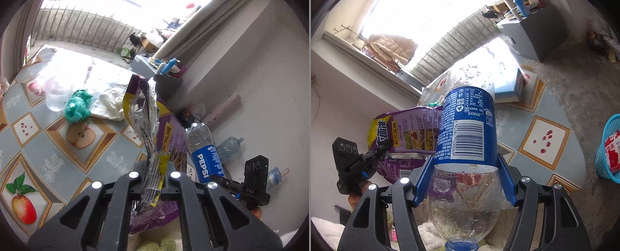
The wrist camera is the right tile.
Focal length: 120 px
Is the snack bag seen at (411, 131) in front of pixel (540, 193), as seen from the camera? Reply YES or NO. NO
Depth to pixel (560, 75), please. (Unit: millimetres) 166
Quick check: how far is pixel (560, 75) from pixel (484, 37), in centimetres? 225.3
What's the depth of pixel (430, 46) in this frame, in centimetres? 185.4
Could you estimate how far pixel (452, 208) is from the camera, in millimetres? 82
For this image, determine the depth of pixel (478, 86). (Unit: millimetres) 123
